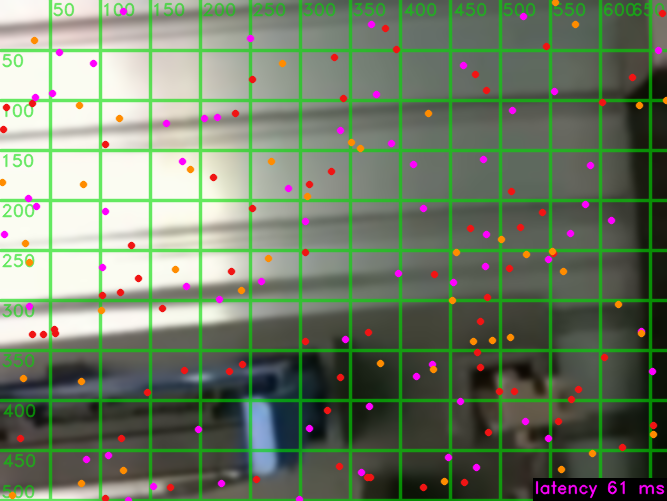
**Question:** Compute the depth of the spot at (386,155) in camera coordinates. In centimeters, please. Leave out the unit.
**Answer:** 37.5

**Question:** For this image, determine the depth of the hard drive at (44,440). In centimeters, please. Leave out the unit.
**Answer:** 21.9

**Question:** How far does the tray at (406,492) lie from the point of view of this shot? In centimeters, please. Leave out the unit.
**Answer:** 35.6

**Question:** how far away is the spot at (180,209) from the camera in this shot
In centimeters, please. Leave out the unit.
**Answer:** 37.7

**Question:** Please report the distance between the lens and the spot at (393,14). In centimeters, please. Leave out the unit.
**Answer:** 37.8

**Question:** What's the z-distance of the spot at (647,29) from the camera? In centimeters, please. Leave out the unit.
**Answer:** 32.8

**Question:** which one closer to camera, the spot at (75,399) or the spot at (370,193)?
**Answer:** spot at (75,399)

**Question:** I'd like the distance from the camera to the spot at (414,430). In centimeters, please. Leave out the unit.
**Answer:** 35.8

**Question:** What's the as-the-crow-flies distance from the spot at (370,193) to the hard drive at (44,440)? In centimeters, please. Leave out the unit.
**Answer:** 18.3

